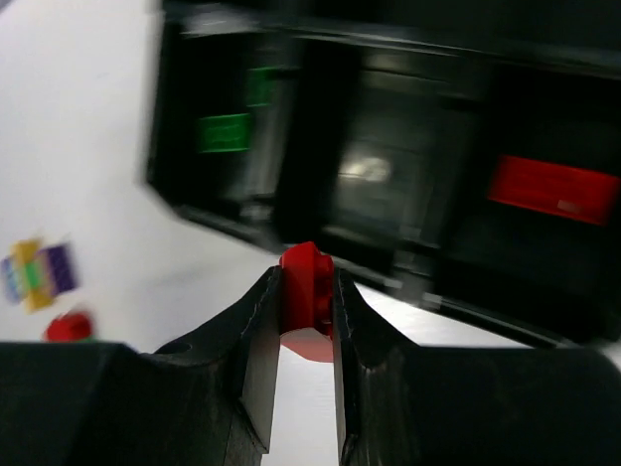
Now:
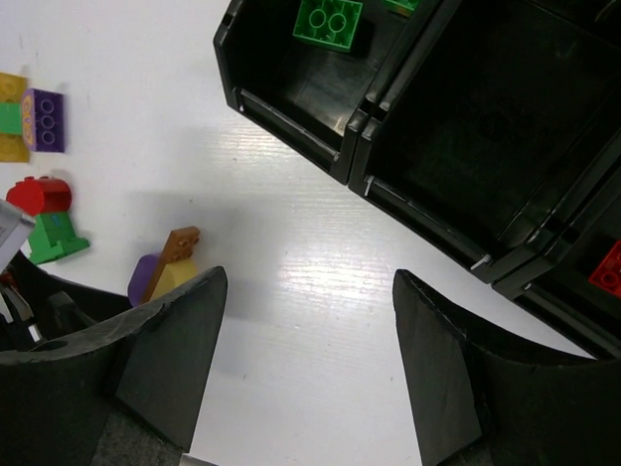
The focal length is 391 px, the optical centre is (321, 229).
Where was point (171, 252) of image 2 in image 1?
hidden
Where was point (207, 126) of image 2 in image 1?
[172, 235]
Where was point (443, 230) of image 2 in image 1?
[356, 267]
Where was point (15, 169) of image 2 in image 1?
[45, 313]
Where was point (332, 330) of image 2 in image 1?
[317, 374]
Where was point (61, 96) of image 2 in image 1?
[63, 246]
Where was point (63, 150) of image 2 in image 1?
[76, 285]
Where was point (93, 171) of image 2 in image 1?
[102, 296]
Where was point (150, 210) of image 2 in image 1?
[151, 315]
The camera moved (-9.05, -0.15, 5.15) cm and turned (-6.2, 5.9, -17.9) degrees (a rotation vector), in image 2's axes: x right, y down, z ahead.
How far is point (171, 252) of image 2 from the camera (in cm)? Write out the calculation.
In image 1: hidden, so can't triangulate
Depth by eye ≈ 35.5 cm
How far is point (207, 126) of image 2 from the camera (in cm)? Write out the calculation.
In image 1: (172, 235)
Lens distortion: small
Corrected for the turn = (172, 235) rotated by (6.2, -5.9, 17.9) degrees = (135, 137)
Parallax in x = 135 - 207 = -72 px
Pixels from centre = 135 - 321 = -186 px
Depth = (focal length · move right - pixels from centre · move ahead) / parallax = (391 · (-9.05) - (-186) · 5.15) / (-72) = (-3538.55 - (-957.9)) / (-72) = -2580.65 / (-72) = 35.8 cm
